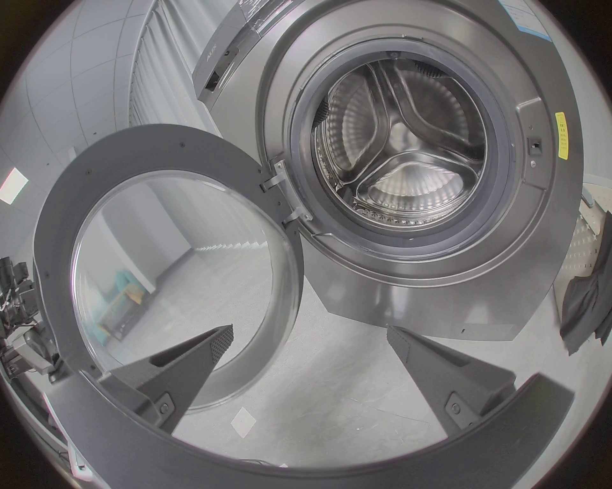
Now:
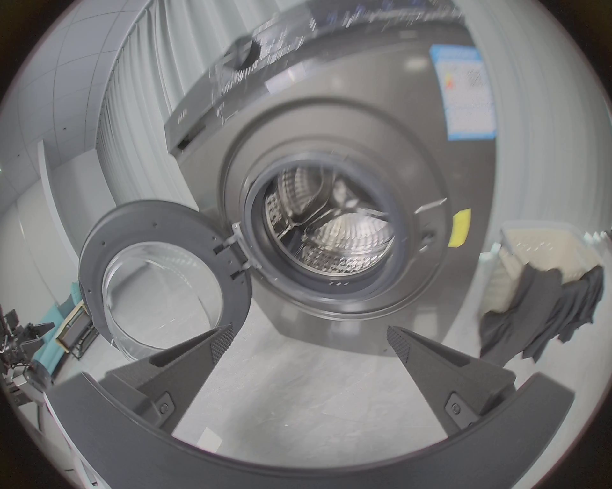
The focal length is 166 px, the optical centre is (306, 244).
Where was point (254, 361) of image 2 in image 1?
[298, 343]
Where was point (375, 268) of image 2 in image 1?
[464, 211]
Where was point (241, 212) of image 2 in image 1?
[285, 142]
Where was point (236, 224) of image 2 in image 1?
[279, 163]
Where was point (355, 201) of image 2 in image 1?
[416, 148]
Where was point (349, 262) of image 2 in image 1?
[421, 214]
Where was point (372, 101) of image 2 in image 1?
out of view
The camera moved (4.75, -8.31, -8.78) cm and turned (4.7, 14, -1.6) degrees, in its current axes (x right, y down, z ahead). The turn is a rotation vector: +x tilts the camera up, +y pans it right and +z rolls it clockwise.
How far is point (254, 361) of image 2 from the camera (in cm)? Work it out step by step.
Match in image 1: (298, 343)
Lens distortion: too large to triangulate
Depth ≈ 58.9 cm
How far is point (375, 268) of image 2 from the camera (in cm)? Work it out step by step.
Match in image 1: (464, 211)
Lens distortion: too large to triangulate
Depth ≈ 35.1 cm
